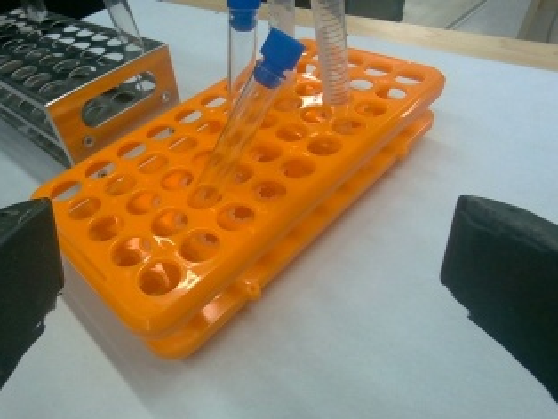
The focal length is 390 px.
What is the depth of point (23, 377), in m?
0.19
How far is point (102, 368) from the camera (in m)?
0.19
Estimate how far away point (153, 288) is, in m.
0.17
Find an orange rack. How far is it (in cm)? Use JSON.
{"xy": [175, 261], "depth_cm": 16.7}
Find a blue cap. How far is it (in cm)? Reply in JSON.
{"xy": [283, 48], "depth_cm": 15.3}
